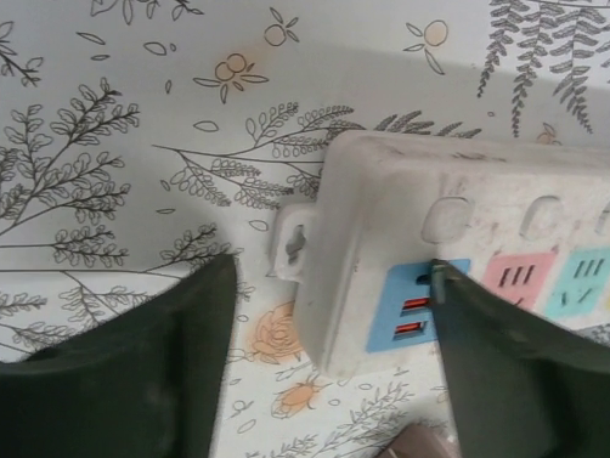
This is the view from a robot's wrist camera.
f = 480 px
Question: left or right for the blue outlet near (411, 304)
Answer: right

